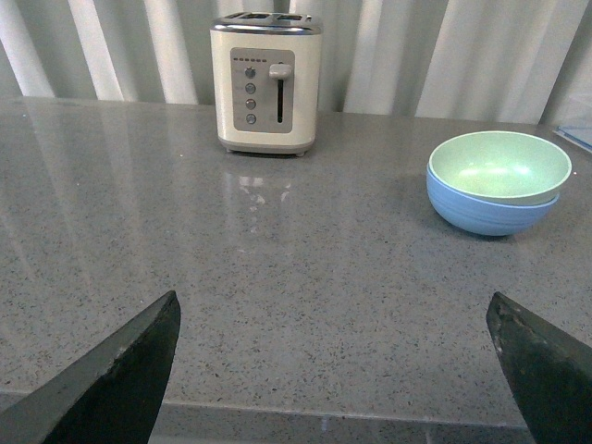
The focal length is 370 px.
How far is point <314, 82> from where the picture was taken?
The camera is 19.9in from point <314, 82>.
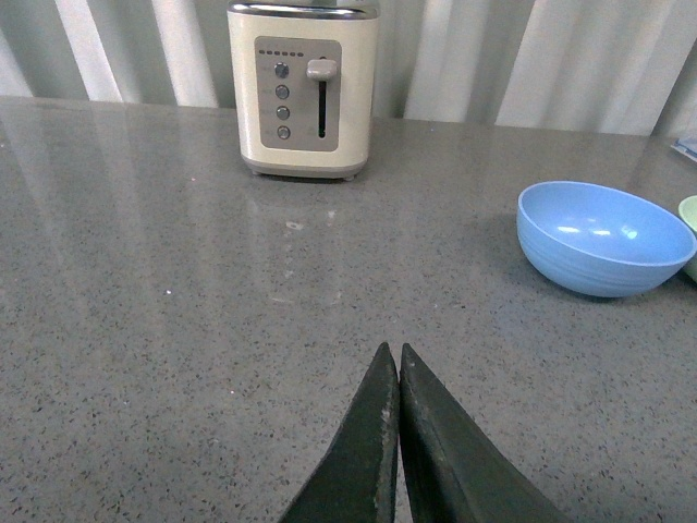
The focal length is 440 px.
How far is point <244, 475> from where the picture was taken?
The camera is 8.7in from point <244, 475>.
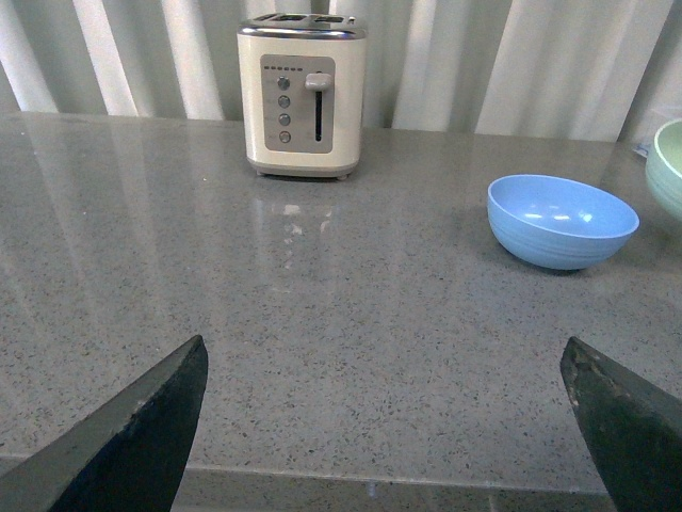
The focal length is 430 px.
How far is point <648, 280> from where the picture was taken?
The camera is 15.6in from point <648, 280>.
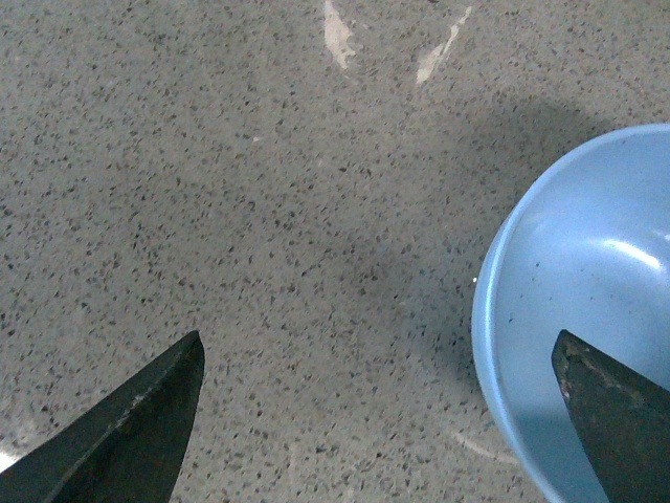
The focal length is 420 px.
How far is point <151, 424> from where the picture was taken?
The camera is 3.0in from point <151, 424>.
